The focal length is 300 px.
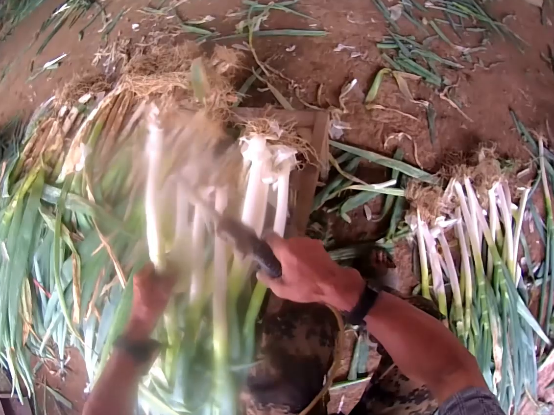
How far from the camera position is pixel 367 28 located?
1.187 meters

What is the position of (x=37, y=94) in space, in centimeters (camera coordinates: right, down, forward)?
(-164.8, -81.8, 150.7)

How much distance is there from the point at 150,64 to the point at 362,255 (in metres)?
0.819

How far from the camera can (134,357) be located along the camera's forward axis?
1.215 ft

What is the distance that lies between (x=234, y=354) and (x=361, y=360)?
45.7 centimetres

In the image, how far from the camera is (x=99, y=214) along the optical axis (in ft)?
1.905

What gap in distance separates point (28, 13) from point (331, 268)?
13.528 feet

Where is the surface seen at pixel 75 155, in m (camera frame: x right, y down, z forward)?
(-0.462, -0.121, 0.578)

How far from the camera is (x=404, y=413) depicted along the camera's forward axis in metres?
0.365

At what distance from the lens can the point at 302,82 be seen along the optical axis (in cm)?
112.0

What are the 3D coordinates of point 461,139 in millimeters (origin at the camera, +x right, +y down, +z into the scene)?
(711, -241, 962)

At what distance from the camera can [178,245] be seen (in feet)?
1.696

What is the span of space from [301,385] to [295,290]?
6.86 inches

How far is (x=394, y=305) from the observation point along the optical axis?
0.356 metres

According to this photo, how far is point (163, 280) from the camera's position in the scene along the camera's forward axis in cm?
45.5

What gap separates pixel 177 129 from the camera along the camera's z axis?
69.1cm

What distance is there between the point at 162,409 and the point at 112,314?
0.804 feet

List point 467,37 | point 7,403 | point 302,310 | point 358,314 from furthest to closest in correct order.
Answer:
point 467,37 → point 7,403 → point 302,310 → point 358,314

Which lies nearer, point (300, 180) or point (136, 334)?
point (136, 334)

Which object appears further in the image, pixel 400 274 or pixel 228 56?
pixel 400 274

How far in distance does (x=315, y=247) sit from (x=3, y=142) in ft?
7.075

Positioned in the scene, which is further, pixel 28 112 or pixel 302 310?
pixel 28 112

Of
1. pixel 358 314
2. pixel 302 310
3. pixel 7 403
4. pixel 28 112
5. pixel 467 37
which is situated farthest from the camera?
pixel 28 112
